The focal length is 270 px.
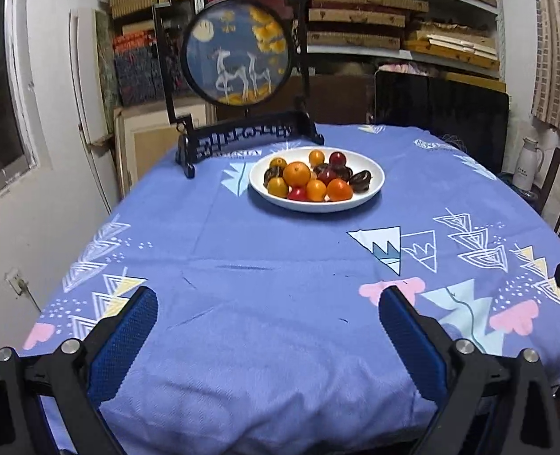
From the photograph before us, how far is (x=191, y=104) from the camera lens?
4.346ft

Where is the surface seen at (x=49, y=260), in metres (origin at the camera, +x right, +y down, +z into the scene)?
(-1.107, 0.178, 0.969)

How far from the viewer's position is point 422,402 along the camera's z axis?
17.7 centimetres

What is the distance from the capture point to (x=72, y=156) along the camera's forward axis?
1114 millimetres

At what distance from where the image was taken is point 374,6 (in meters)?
1.100

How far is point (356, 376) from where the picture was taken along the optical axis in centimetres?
19.6

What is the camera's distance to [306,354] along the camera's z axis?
228 millimetres

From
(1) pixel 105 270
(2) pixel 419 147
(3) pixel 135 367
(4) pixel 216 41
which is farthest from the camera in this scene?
(2) pixel 419 147

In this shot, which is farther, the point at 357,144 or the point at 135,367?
the point at 357,144

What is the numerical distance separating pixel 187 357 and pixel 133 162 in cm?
153.2

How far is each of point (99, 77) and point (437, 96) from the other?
1.973 meters

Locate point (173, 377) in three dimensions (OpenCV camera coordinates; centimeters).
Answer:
(-9.6, 13.9, 21.1)

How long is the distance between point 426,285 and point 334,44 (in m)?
1.385

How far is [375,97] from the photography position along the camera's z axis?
49.67 inches

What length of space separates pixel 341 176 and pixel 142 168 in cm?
136.4

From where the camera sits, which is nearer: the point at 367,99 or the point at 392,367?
the point at 392,367

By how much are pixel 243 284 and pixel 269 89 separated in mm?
559

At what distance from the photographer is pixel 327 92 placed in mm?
1330

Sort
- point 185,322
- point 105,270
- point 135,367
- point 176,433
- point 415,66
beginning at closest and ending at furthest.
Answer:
point 176,433 < point 135,367 < point 185,322 < point 105,270 < point 415,66

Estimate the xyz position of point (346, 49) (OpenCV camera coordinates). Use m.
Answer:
(0.372, -0.951, 1.219)

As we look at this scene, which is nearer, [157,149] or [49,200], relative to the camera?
[49,200]

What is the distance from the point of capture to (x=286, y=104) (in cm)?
137.6

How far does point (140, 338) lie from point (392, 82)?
4.990 ft
